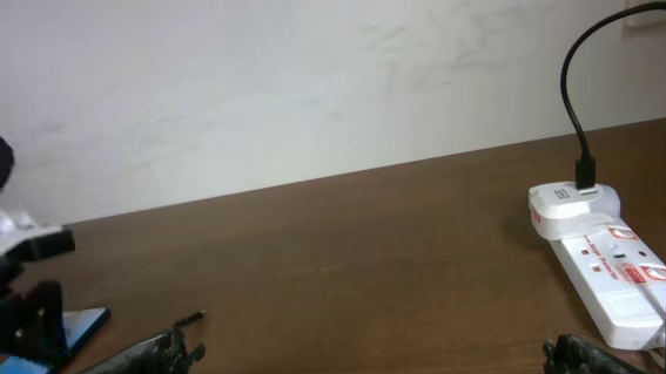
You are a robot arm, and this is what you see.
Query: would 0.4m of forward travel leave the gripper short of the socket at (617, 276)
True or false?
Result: false
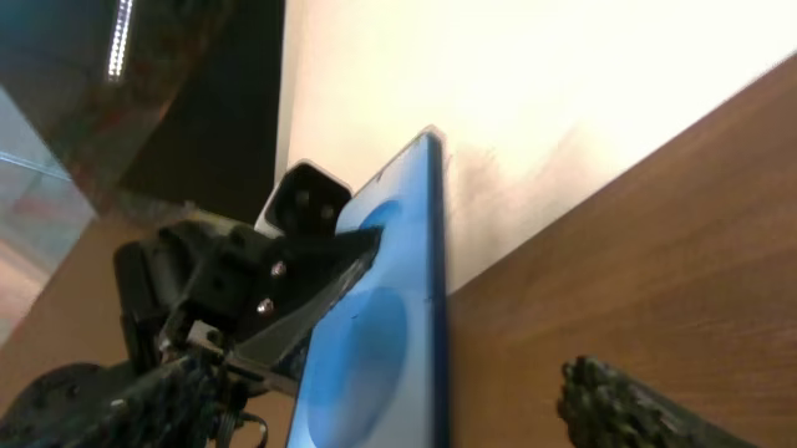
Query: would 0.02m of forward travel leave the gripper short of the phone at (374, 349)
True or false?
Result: true
